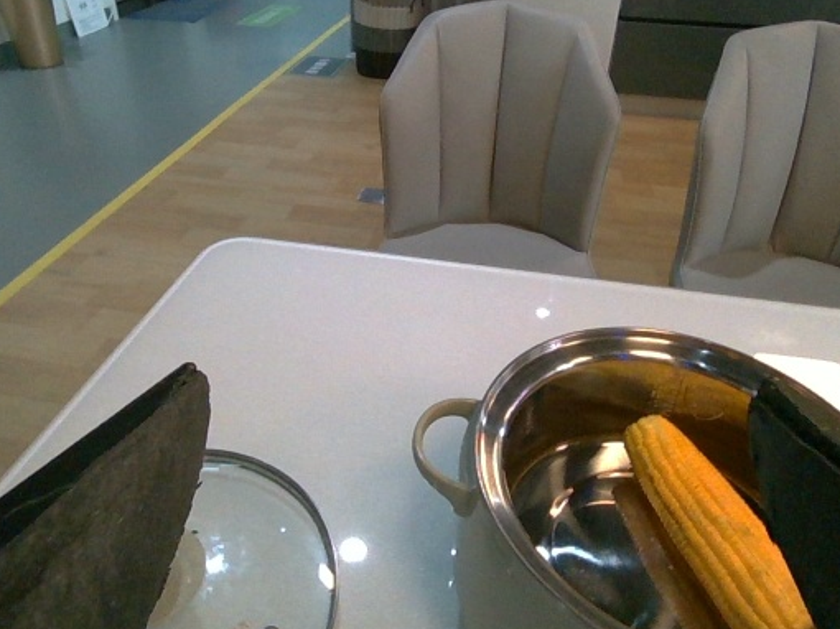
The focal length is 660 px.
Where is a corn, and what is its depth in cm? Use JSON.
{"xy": [718, 534], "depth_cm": 37.3}
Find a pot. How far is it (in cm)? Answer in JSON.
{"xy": [587, 567], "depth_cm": 42.3}
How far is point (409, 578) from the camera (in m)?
0.457
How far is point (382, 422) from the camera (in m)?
0.587
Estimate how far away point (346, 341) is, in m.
0.687
